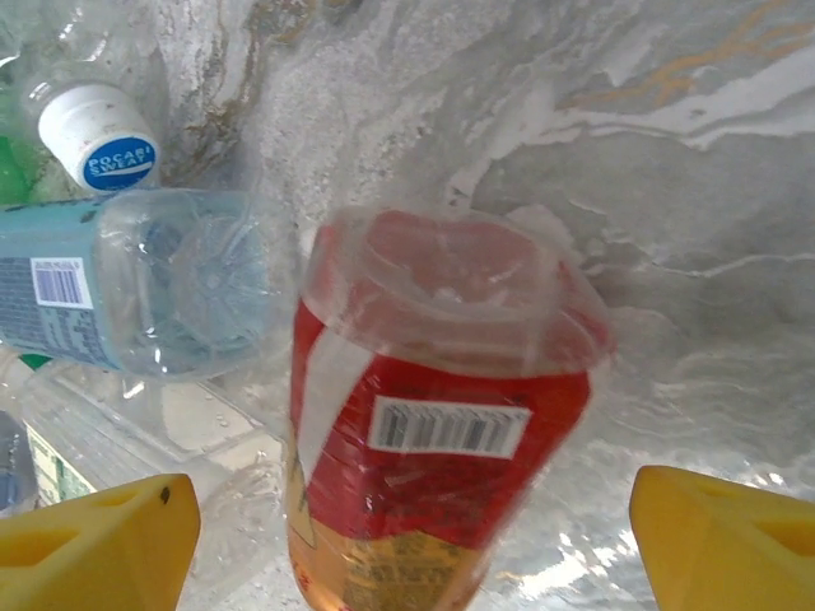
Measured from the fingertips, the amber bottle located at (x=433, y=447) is 1.3 cm away.
